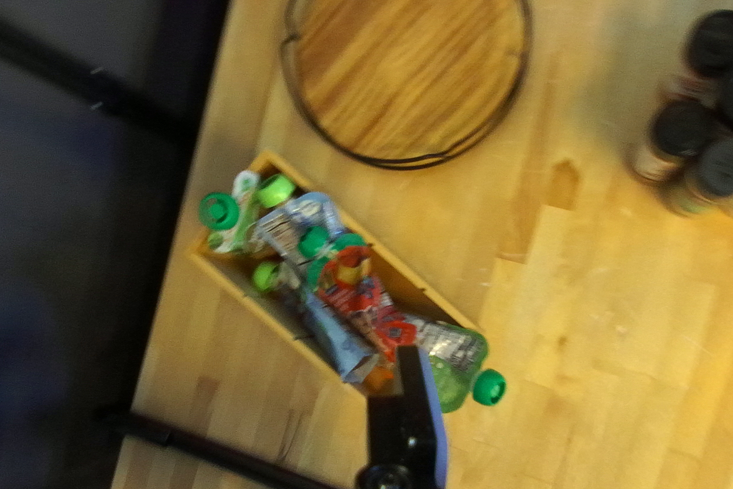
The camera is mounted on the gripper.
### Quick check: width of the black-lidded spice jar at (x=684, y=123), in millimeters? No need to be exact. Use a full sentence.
The black-lidded spice jar at (x=684, y=123) is approximately 41 mm in width.

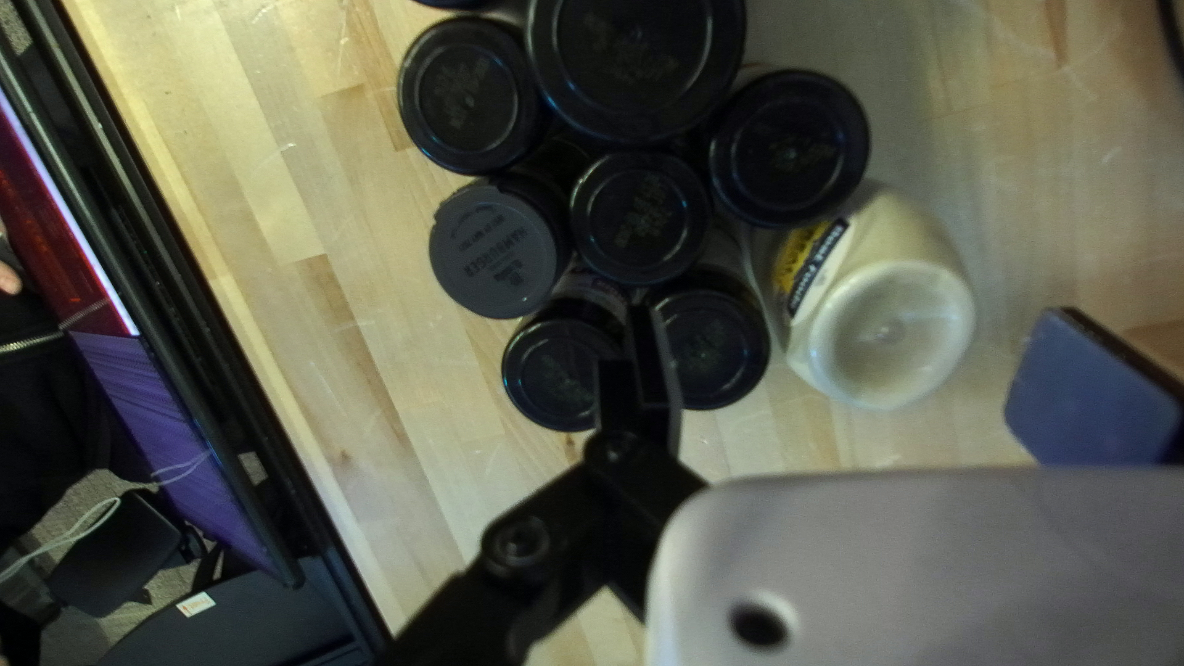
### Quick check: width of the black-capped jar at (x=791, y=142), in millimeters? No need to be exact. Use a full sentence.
The black-capped jar at (x=791, y=142) is approximately 43 mm in width.

